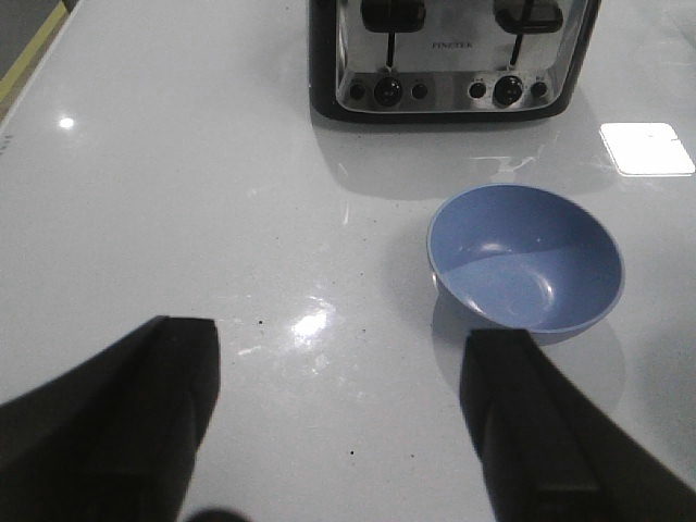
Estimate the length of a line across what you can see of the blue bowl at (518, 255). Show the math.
Real span ≈ 13.1 cm
Edges: (428, 231), (622, 286)
Span in the image = sqrt((622 - 428)^2 + (286 - 231)^2) = 202 px
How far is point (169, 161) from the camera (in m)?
0.511
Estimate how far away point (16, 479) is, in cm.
6.2
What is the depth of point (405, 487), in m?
0.326
